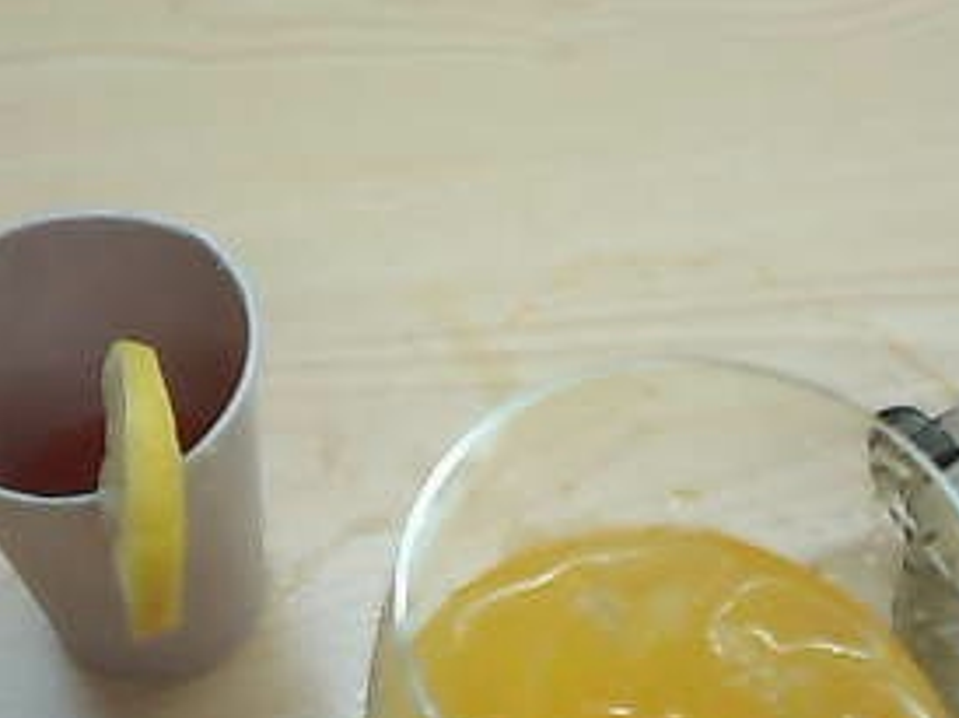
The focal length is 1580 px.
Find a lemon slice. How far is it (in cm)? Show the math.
Pixel: (141, 474)
Edge pixels: (127, 340), (157, 636)
Size in the image = sqrt((157 - 127)^2 + (636 - 340)^2) = 298 px
True size ≈ 5.4 cm
Distance = focal length * true size / size in the image = 1580 * 5.4 / 298 = 28.6 cm
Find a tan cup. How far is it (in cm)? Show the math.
Pixel: (1, 337)
Edge pixels: (69, 215), (82, 663)
Size in the image = sqrt((82 - 69)^2 + (663 - 215)^2) = 448 px
True size ≈ 10.3 cm
Distance = focal length * true size / size in the image = 1580 * 10.3 / 448 = 36.3 cm
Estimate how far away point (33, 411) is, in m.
0.362
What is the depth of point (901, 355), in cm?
44.1
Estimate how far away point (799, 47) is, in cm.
50.8
